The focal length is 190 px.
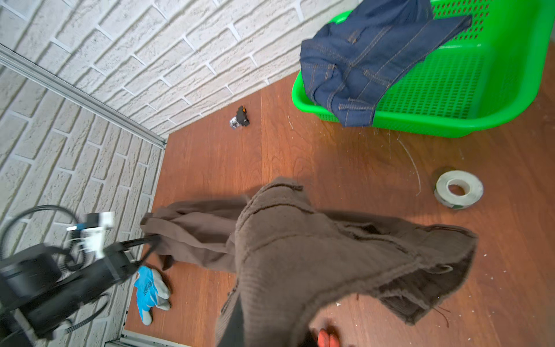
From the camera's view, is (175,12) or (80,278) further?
(175,12)

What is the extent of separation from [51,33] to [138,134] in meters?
0.39

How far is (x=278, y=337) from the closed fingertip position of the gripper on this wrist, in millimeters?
35

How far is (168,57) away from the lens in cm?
59.6

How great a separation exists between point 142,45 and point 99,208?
53.6 centimetres

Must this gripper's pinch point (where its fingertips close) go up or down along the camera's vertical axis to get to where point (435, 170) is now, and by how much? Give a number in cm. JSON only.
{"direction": "up", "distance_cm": 5.2}

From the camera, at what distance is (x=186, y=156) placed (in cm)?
76.8

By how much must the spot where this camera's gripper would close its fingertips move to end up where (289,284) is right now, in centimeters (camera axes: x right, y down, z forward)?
(0.7, -0.8, -1.7)

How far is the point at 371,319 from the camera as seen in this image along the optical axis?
32.5cm

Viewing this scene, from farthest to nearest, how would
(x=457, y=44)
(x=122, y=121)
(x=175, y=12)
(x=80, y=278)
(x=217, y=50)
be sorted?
(x=122, y=121) → (x=217, y=50) → (x=175, y=12) → (x=457, y=44) → (x=80, y=278)

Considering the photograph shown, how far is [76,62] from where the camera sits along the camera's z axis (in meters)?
0.61

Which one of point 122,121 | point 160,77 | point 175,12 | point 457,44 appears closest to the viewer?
point 457,44

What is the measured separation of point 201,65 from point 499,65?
0.69 meters

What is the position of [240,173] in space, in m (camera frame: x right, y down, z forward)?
(-0.092, 0.007, 0.594)

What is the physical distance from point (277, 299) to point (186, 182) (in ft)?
2.34

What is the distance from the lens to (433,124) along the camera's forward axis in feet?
0.97

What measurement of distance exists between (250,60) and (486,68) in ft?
1.79

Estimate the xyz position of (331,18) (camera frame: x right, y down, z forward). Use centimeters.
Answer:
(16.2, -37.5, 50.8)

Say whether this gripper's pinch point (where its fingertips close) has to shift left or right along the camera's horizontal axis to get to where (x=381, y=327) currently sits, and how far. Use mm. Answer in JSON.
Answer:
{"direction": "right", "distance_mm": 180}

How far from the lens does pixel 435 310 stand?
0.956 feet

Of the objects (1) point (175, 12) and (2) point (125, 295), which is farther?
(2) point (125, 295)

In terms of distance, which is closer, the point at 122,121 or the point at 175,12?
the point at 175,12

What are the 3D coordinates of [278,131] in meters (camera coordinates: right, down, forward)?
(0.023, -0.110, 0.576)

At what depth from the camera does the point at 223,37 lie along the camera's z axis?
0.55m

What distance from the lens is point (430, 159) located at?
1.183 feet

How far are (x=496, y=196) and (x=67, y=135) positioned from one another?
1105 mm

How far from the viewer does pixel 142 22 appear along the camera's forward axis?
514mm
